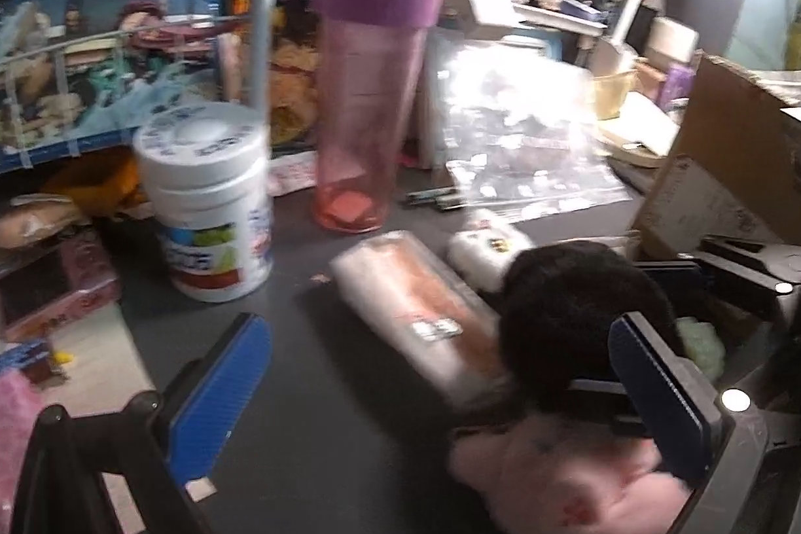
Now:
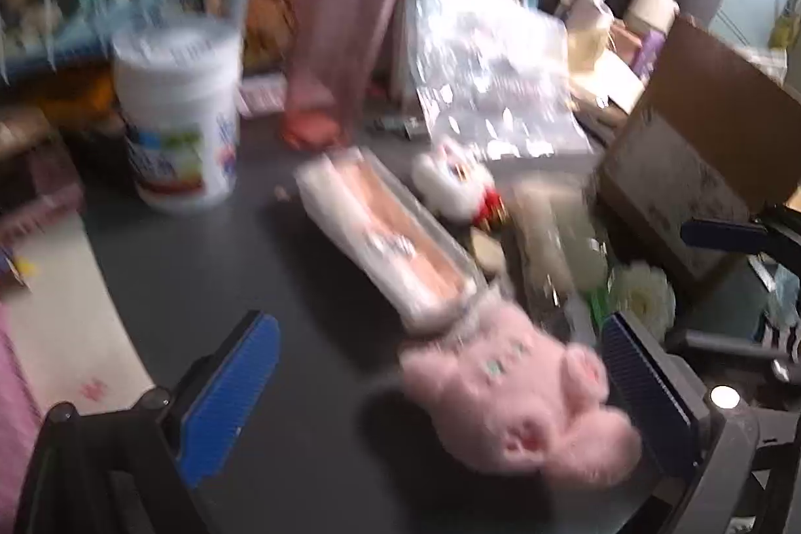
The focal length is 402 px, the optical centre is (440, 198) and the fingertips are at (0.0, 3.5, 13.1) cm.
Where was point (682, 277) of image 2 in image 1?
[730, 323]
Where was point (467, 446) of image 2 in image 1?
[521, 523]
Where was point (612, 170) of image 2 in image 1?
[651, 222]
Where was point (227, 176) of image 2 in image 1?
[263, 266]
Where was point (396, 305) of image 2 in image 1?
[443, 389]
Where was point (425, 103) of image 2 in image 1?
[457, 172]
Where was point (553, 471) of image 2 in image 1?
out of view
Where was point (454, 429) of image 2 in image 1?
[507, 508]
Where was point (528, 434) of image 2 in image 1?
[580, 509]
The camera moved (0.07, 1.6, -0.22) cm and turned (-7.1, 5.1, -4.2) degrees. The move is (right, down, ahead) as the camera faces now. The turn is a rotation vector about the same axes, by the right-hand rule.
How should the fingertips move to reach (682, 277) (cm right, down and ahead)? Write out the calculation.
Match in image 1: (730, 323)
Lens distortion: too large to triangulate
Depth ≈ 28.2 cm
Right of the camera ≈ 19.8 cm
Down from the camera ≈ 6.5 cm
From the fingertips = (right, down, depth) − fingertips = (19.8, 6.5, 28.2) − (0.0, 3.5, 13.1) = (19.8, 3.0, 15.1) cm
Between the fingers? no
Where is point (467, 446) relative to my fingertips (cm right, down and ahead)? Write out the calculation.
Match in image 1: (521, 523)
Lens distortion: too large to triangulate
Depth ≈ 13.1 cm
Right of the camera ≈ 1.0 cm
Down from the camera ≈ 9.4 cm
From the fingertips = (right, down, depth) − fingertips = (1.0, 9.4, 13.1) − (0.0, 3.5, 13.1) = (1.0, 5.9, 0.0) cm
Between the fingers? no
